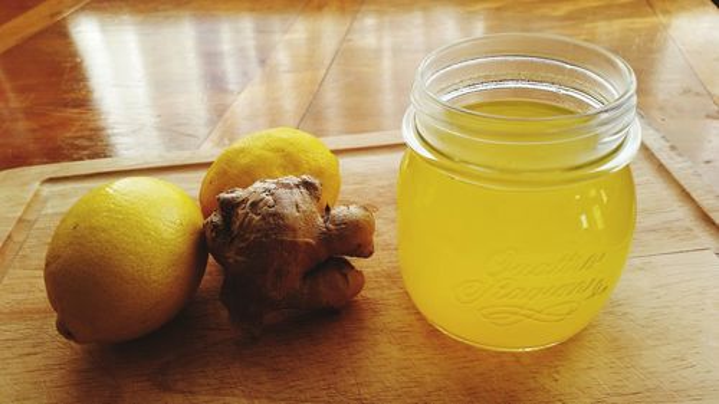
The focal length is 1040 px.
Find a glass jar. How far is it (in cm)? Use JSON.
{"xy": [518, 187], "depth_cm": 37.1}
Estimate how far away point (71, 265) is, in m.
0.398
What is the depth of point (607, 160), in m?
0.382
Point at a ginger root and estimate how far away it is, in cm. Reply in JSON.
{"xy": [286, 249], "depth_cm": 40.7}
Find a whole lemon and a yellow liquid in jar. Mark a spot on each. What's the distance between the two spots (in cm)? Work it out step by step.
Whole lemon: pixel (124, 260), depth ≈ 39.7 cm
Yellow liquid in jar: pixel (512, 248), depth ≈ 37.8 cm
Offset in the image plane ≈ 14.5 cm
Depth offset = 39.7 − 37.8 = 1.9 cm
Straight-line distance = √(offset in the image plane² + depth offset²) = √(14.5² + 1.9²) = 14.6 cm
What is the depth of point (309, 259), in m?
0.414
